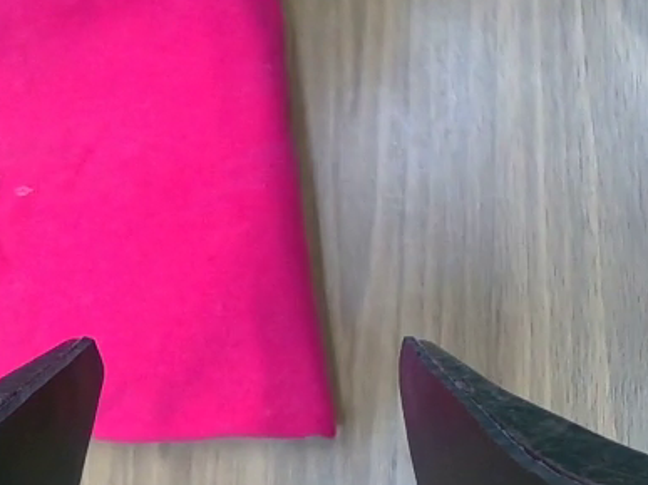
the surface at (81, 224) distance from lens (cm): 24
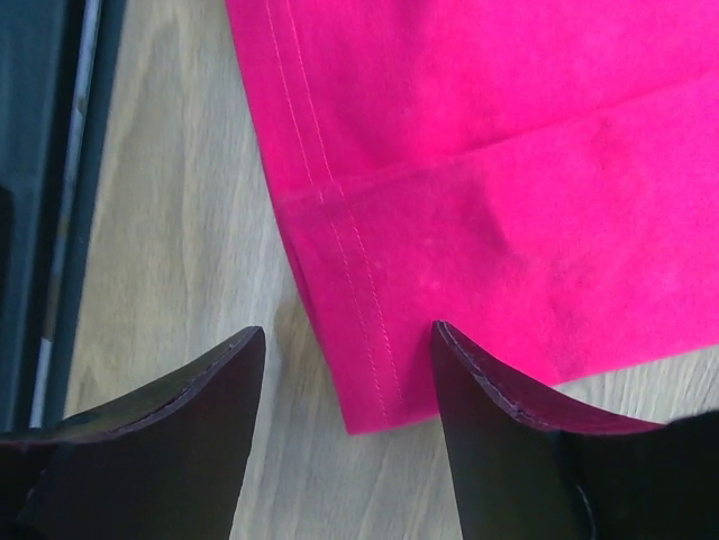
the surface at (215, 325) distance from lens (cm): 17
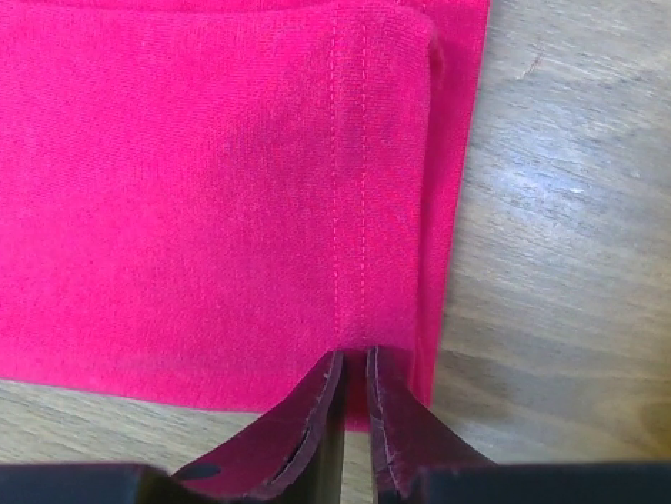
the surface at (381, 32) distance from lens (cm): 13
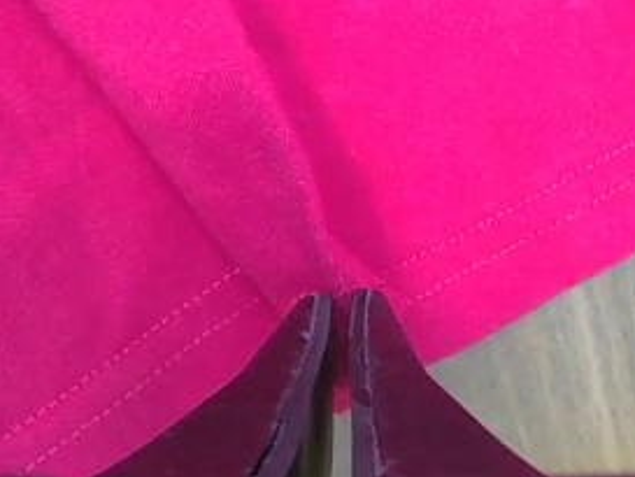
the surface at (389, 126) distance from lens (cm): 17
